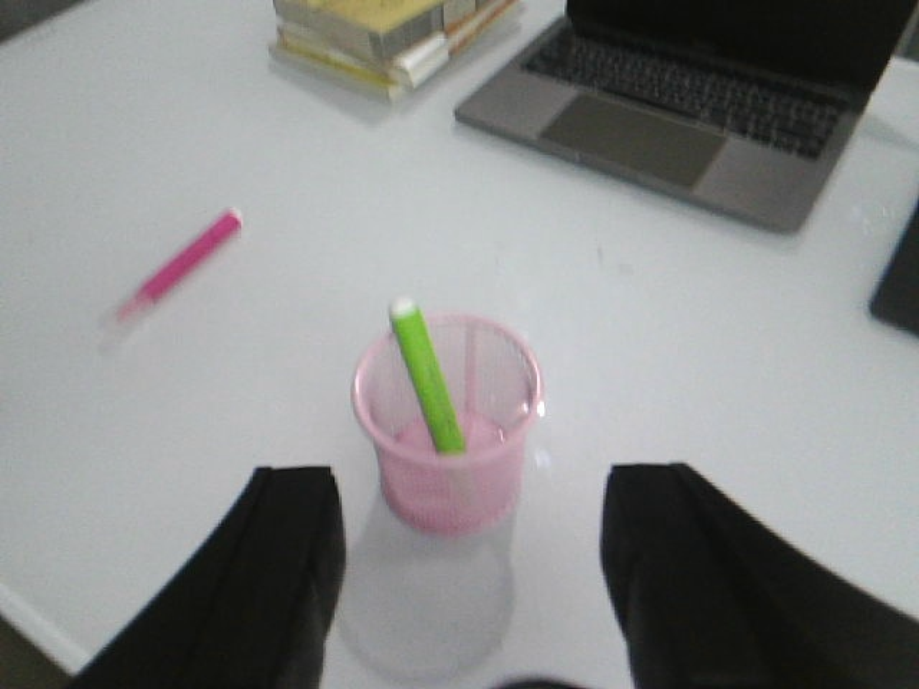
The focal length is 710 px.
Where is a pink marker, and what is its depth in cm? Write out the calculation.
Location: (161, 283)
Edge pixels: (115, 322), (239, 214)
Apparent size = sqrt((239 - 115)^2 + (322 - 214)^2) = 164 px
Actual size: about 11.6 cm
Distance = focal length * actual size / apparent size = 710 * 11.6 / 164 = 50.2 cm
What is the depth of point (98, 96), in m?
0.656
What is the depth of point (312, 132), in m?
0.617
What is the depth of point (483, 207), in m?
0.551
